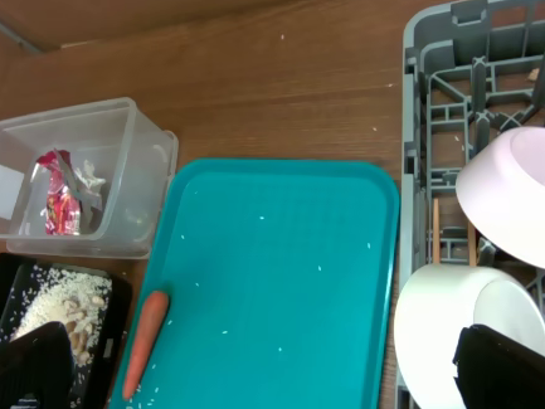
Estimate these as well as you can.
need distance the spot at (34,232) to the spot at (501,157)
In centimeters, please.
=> approx. 67.3 cm
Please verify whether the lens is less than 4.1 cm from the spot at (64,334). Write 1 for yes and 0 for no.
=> 0
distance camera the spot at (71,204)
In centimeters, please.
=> approx. 56.0 cm
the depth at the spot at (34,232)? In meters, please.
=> approx. 0.663 m
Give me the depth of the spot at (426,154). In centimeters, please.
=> approx. 41.0 cm
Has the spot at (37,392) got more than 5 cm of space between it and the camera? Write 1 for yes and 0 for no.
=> 1
